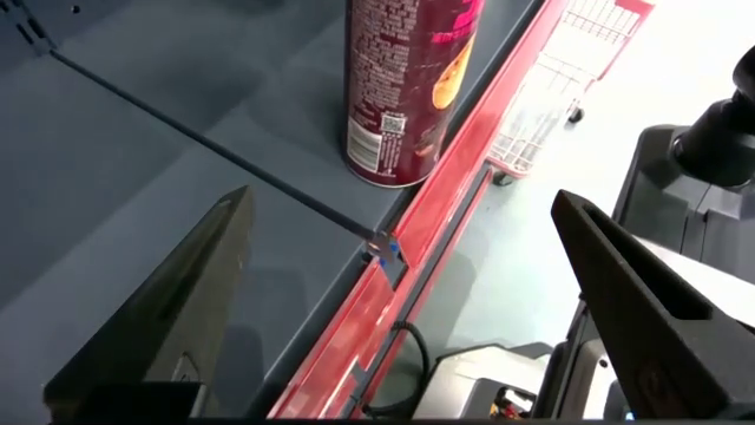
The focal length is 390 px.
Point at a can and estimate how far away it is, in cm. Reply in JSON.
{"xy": [409, 39], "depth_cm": 17.4}
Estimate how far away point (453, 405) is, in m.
0.851
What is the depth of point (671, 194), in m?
0.455
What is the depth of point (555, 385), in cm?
38.5
